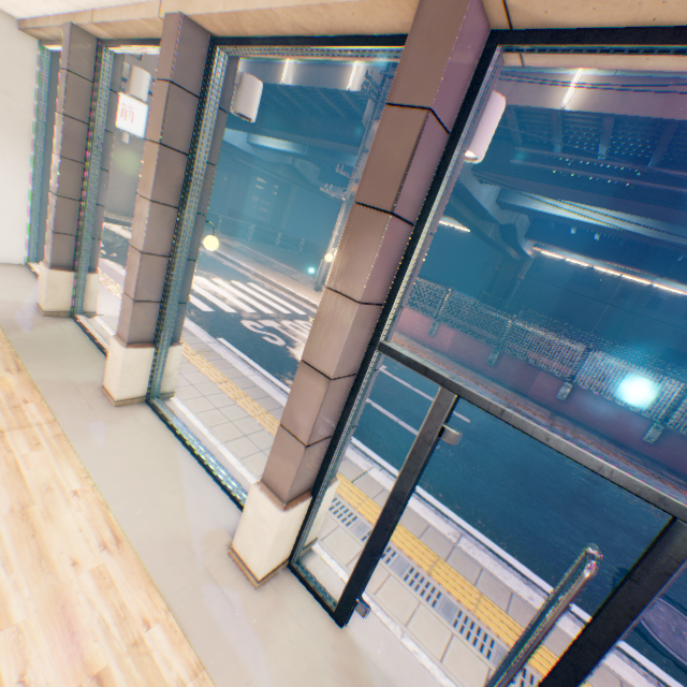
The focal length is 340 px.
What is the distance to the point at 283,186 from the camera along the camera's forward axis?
199 ft

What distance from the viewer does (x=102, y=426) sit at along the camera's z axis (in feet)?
13.0

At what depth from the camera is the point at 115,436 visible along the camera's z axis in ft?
12.8

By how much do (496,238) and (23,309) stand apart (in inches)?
1272

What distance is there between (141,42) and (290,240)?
27947 millimetres

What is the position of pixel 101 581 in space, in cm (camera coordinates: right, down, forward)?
(-181, 178, 256)

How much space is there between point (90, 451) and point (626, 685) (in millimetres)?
5679

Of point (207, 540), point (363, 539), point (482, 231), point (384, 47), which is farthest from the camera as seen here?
point (482, 231)

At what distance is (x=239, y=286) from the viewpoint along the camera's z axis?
43.0 feet

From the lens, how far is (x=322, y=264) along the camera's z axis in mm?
15508

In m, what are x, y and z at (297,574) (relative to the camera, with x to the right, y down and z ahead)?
(-0.41, 2.08, 3.08)

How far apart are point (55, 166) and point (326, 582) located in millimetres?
6815

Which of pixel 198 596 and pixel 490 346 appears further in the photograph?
pixel 490 346

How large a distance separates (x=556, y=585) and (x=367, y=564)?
1.26m

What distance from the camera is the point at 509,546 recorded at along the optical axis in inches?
186

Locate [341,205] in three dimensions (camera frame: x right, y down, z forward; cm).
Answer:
(-7, -592, 1475)

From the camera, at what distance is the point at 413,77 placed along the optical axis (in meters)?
1.92

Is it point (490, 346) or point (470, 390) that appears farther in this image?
point (490, 346)

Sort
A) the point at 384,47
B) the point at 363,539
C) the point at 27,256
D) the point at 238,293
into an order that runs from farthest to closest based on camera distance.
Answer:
1. the point at 238,293
2. the point at 27,256
3. the point at 363,539
4. the point at 384,47

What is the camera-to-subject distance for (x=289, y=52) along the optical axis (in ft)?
9.57

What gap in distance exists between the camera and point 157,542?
296 centimetres

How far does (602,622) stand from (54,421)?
16.5 feet

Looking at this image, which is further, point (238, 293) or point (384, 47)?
point (238, 293)
